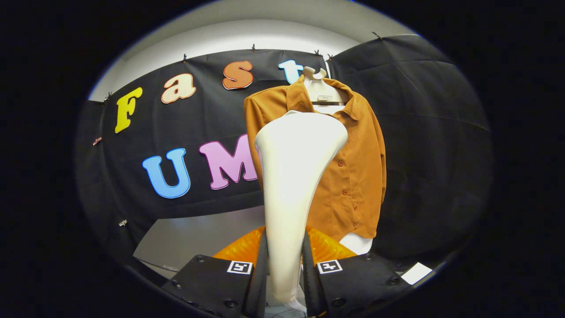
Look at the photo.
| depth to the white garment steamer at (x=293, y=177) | 11.9 centimetres |
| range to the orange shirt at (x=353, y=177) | 40.4 centimetres |
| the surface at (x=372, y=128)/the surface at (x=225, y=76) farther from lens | the surface at (x=225, y=76) |
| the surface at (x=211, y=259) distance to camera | 6.2 centimetres |
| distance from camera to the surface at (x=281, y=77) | 84.7 centimetres |
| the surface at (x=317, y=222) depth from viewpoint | 38.0 centimetres |
